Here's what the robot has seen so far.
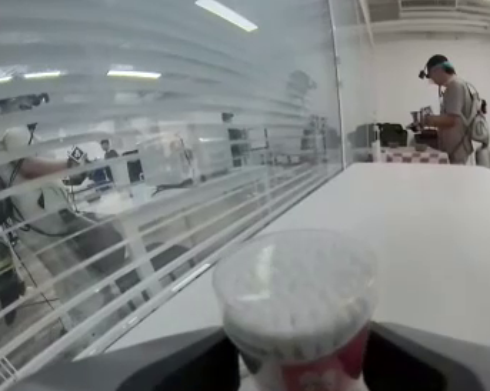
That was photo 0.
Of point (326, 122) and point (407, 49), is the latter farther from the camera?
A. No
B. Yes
B. Yes
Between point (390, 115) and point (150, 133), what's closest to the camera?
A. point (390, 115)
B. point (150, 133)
B. point (150, 133)
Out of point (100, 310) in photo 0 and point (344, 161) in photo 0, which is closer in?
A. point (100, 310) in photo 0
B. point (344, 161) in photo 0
A. point (100, 310) in photo 0
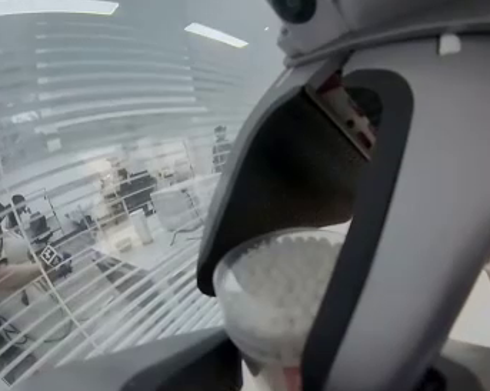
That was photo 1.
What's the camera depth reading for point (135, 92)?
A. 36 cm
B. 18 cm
A. 36 cm
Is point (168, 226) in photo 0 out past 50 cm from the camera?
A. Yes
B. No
B. No
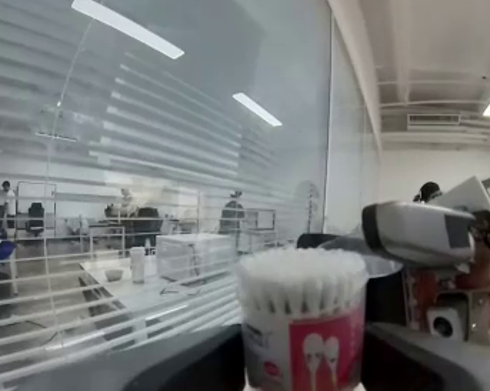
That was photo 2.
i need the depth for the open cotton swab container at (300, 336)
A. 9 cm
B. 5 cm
B. 5 cm
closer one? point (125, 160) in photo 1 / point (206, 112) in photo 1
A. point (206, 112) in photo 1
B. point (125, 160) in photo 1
B. point (125, 160) in photo 1
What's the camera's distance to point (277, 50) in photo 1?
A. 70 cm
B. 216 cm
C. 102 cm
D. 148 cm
A. 70 cm
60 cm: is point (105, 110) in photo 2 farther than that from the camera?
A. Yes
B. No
B. No
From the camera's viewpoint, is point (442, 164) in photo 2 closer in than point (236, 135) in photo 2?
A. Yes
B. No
B. No
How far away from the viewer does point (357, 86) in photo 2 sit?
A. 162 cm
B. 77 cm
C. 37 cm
A. 162 cm
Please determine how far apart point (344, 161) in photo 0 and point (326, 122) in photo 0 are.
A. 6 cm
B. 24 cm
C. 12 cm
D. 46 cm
B. 24 cm
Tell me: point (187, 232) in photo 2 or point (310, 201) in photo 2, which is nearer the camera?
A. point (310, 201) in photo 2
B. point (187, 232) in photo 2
B. point (187, 232) in photo 2
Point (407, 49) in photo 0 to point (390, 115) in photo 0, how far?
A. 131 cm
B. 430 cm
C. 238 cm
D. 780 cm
A. 131 cm
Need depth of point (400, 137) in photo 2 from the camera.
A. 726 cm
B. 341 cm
B. 341 cm
